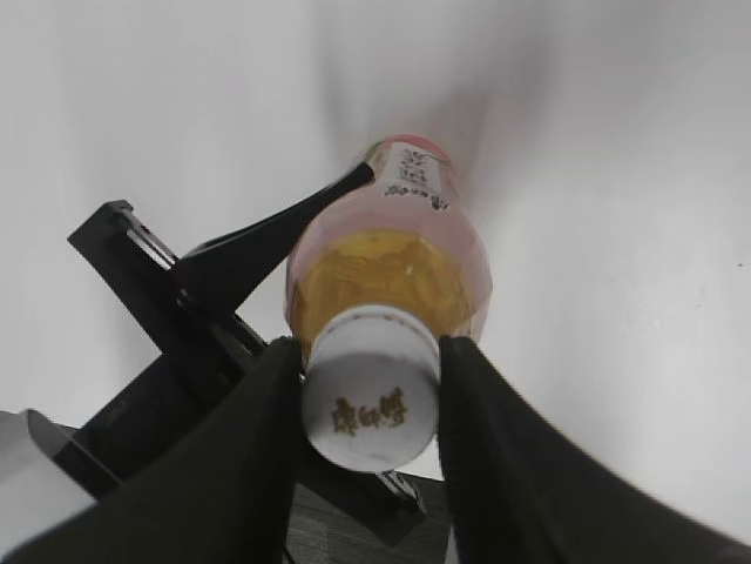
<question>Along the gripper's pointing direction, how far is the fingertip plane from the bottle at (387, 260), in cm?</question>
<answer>2.3 centimeters forward.</answer>
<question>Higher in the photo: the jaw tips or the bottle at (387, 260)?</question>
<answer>The bottle at (387, 260).</answer>
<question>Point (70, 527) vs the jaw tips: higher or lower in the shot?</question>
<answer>Lower.</answer>
